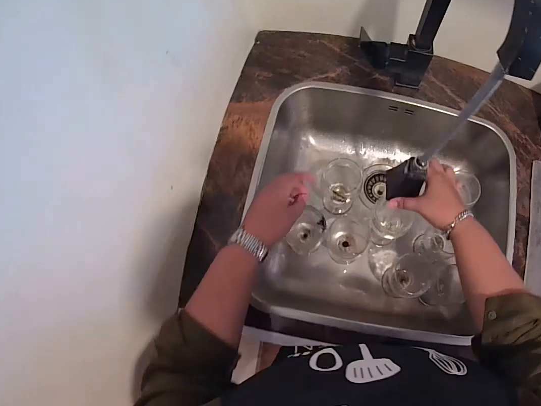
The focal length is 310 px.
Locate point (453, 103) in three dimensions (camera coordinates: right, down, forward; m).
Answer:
(0.339, -0.207, 0.503)

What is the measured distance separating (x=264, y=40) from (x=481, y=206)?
1.896 feet

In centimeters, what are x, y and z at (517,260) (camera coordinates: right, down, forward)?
(42.6, 8.5, 40.7)

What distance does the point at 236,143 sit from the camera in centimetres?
55.6

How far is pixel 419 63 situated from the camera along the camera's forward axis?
459 mm

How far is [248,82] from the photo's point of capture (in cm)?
59.0

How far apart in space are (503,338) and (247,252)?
13.11 inches

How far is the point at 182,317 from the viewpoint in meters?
0.35

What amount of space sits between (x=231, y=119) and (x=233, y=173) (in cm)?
11.2

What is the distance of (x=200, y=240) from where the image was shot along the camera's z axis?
519mm

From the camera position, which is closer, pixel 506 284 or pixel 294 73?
pixel 506 284

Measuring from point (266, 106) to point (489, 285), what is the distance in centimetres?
47.2

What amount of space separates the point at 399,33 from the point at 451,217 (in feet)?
1.33

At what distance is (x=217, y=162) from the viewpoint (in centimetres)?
55.3

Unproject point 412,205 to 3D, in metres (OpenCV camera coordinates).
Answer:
(0.204, 0.000, 0.417)

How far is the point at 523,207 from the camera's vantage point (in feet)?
1.40

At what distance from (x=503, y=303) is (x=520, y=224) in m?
0.25

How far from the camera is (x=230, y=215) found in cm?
51.9

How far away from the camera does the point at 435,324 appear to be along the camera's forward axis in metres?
0.48
